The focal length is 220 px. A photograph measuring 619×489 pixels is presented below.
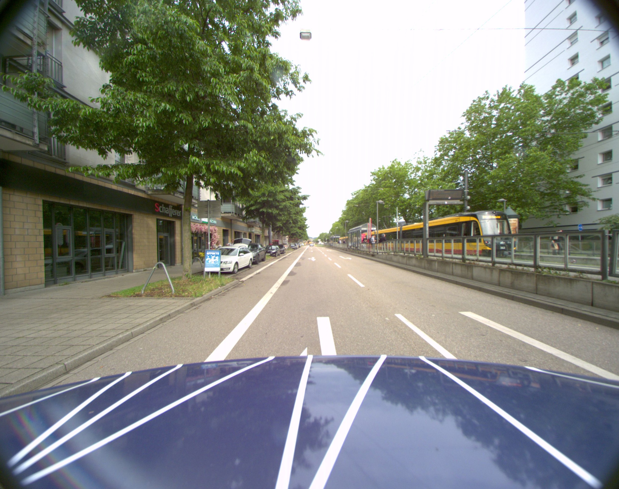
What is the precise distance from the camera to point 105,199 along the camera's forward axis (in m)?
9.26

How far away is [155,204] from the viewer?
486 inches

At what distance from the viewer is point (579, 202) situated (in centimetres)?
2788

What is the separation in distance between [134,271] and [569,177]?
158 feet

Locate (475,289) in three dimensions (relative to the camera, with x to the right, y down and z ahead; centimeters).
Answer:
(492, 126, 650)

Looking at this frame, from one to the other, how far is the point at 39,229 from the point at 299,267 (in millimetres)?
11865

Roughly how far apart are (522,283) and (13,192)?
14.3m

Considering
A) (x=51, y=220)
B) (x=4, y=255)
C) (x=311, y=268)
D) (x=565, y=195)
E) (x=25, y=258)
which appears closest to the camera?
(x=4, y=255)

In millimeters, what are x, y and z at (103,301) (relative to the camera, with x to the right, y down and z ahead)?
(-6019, 1577, 6300)

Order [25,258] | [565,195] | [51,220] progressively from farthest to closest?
[565,195] → [51,220] → [25,258]

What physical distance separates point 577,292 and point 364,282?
5529 millimetres

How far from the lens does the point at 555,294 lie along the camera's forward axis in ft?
15.3

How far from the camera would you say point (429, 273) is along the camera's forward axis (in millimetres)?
9586

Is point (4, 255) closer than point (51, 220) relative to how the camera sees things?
Yes

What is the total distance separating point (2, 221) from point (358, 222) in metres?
66.5

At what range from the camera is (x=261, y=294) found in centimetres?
745

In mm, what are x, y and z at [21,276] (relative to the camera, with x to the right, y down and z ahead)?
(-8955, 916, 6738)

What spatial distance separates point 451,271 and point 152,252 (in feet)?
48.5

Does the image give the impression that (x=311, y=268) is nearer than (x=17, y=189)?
No

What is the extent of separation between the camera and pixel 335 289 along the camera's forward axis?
7.90m

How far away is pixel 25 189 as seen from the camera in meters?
6.71

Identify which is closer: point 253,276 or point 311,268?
point 253,276

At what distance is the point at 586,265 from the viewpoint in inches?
437
